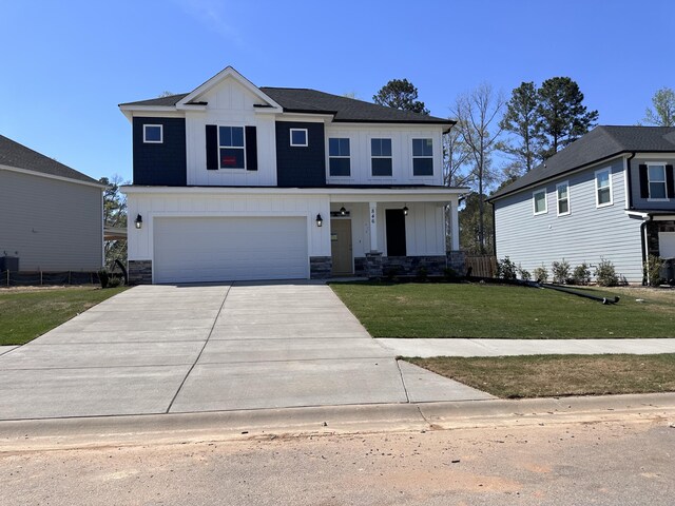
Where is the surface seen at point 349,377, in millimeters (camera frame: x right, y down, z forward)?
(158, 1630, 6539)

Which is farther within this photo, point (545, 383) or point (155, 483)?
point (545, 383)

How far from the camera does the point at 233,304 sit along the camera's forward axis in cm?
1249

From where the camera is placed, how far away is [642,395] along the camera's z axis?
582cm

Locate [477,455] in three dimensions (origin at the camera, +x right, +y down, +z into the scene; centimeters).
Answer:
(117, 170, 420)

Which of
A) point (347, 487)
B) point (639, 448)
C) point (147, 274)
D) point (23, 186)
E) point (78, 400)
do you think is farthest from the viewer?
point (23, 186)

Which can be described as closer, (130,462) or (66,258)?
(130,462)

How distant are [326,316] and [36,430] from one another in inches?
259

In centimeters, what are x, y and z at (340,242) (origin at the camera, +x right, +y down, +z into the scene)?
(10, -40, 1978)

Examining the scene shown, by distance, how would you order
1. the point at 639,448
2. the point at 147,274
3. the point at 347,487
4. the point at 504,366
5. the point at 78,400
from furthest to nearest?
1. the point at 147,274
2. the point at 504,366
3. the point at 78,400
4. the point at 639,448
5. the point at 347,487

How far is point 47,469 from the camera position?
3.99 m

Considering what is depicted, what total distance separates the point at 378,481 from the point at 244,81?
16827 millimetres

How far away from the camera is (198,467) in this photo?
13.1ft

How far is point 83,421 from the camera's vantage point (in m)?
5.12

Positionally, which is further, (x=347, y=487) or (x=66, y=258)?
(x=66, y=258)

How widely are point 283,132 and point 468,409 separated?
15.1 m

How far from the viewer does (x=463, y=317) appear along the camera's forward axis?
1079 cm

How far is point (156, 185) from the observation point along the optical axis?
57.9 ft

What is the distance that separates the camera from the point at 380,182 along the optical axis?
19953mm

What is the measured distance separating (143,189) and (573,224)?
61.4 feet

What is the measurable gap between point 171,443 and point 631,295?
15.7m

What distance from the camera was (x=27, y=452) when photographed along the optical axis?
4.40 meters

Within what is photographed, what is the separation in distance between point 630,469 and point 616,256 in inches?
757
